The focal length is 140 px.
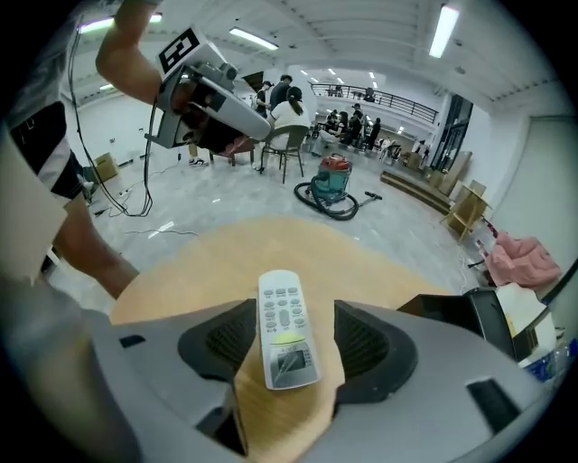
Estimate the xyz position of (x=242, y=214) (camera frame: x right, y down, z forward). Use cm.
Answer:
(-39.7, -15.3, 107.2)

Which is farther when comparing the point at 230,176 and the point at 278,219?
the point at 230,176

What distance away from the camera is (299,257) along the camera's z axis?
225mm

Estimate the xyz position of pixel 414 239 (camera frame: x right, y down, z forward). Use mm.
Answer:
(1246, 56, 1099)

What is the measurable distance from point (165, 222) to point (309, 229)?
4.122 feet

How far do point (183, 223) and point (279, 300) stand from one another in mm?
1147

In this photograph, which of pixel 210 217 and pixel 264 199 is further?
pixel 264 199

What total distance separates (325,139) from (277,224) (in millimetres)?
3507

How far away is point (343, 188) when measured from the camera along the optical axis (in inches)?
52.20

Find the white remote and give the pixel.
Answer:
(287, 329)

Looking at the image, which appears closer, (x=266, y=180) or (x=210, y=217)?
(x=210, y=217)

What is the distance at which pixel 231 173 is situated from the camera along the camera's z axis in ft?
5.784

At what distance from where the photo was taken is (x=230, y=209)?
1.114m

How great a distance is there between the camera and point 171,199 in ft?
3.838

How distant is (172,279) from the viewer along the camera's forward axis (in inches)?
6.43

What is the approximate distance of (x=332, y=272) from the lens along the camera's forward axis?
208mm

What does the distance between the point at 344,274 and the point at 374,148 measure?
767.3 centimetres

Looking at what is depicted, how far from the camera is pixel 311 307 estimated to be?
0.164m
